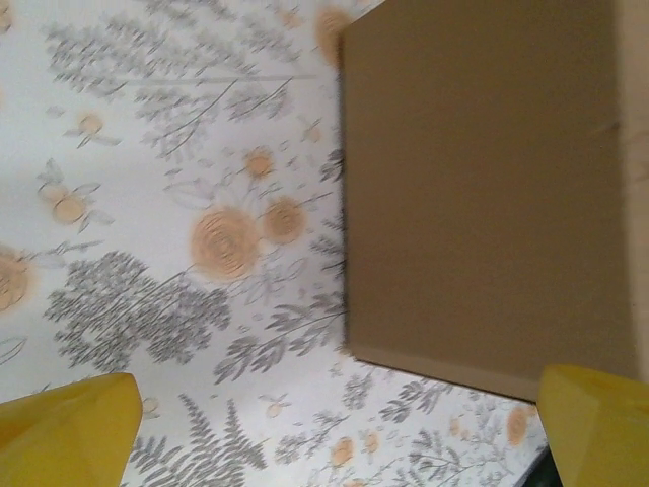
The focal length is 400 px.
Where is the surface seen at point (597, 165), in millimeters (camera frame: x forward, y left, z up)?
(153, -106, 31)

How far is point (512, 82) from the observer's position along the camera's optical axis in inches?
7.06

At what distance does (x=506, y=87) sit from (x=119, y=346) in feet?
0.727

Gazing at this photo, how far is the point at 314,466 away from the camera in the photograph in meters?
0.255

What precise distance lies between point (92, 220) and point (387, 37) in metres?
0.194

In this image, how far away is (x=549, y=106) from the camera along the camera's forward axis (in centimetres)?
16.7

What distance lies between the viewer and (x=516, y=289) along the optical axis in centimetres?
17.8

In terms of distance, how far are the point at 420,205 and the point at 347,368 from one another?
5.02 inches

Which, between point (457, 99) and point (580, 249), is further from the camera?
point (457, 99)

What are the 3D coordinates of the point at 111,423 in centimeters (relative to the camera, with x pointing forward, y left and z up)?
(8.4, 4.7, -3.9)

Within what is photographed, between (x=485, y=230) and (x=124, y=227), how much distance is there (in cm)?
17.7

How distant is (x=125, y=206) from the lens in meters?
0.196

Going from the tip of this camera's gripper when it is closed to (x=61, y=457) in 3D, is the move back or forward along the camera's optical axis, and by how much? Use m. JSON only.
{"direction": "back", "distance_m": 0.024}

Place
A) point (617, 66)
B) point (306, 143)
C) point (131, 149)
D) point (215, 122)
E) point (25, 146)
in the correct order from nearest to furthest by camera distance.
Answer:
1. point (617, 66)
2. point (25, 146)
3. point (131, 149)
4. point (215, 122)
5. point (306, 143)

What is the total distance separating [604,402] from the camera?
0.071 m

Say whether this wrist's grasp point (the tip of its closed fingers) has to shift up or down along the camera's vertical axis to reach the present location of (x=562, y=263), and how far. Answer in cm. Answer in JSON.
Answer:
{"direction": "up", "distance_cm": 2.6}

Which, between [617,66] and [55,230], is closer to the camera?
[617,66]

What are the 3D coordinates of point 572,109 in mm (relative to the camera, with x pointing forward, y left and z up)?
(160, -100, 55)

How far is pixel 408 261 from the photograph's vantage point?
0.748 ft

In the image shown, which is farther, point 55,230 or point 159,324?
point 159,324

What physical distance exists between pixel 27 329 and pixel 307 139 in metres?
0.185

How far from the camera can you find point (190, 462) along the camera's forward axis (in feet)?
0.684

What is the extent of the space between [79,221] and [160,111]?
0.071 metres

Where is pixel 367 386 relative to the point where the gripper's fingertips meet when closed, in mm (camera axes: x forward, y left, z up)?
(192, -27, -68)

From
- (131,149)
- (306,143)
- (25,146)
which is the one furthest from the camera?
(306,143)

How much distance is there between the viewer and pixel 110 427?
0.084m

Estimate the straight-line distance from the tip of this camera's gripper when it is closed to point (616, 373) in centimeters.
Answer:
12.1
